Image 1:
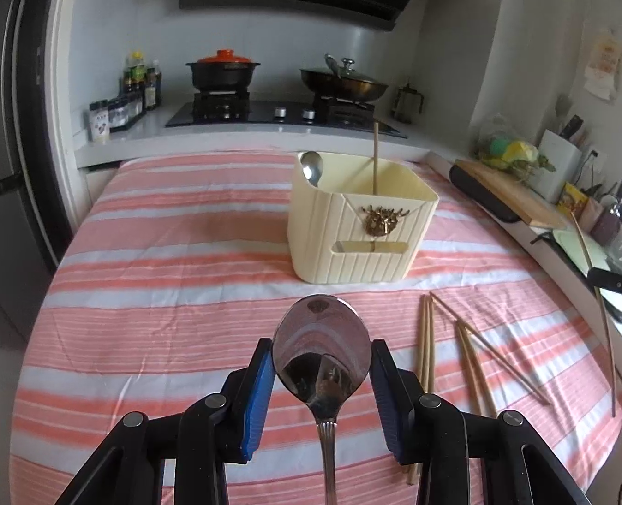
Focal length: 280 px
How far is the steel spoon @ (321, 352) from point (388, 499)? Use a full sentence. Taking depth into account, the steel spoon @ (321, 352) and point (388, 499) are 6.6 inches apart.
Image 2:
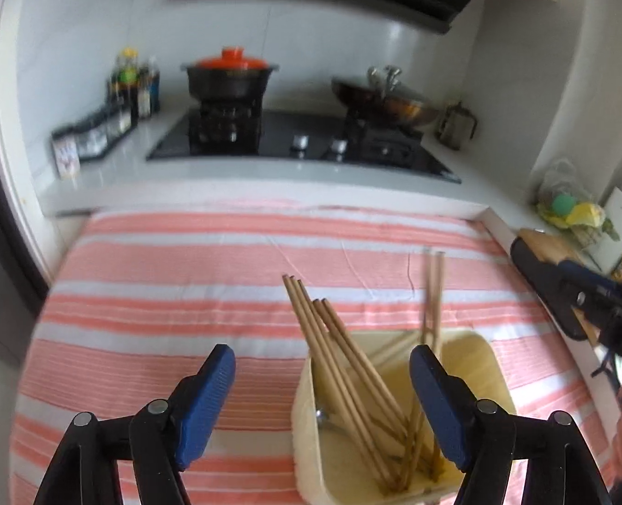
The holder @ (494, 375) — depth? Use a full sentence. The camera's distance to the holder @ (494, 375) comes out to 7.2 inches.
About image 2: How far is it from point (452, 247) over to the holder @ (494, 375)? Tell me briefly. From point (452, 247) to the holder @ (494, 375) it is 14.9 inches.
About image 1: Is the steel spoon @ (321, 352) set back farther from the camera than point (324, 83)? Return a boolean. false
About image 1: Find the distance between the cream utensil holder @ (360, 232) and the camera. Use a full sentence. The cream utensil holder @ (360, 232) has a depth from the camera of 12.1 inches.
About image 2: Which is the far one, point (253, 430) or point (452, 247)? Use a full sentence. Of the pair point (253, 430) and point (452, 247), the one farther out is point (452, 247).
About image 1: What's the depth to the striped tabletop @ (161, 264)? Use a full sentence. In camera coordinates, the striped tabletop @ (161, 264) has a depth of 13.1 inches.
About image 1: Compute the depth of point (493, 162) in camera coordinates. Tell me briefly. Point (493, 162) lies at roughly 32.7 inches from the camera.
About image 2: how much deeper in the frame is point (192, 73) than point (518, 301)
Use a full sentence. The depth gap between point (518, 301) and the farther point (192, 73) is 4.5 inches.
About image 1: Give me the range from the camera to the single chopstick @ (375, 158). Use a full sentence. The distance between the lens and the single chopstick @ (375, 158) is 15.2 inches.
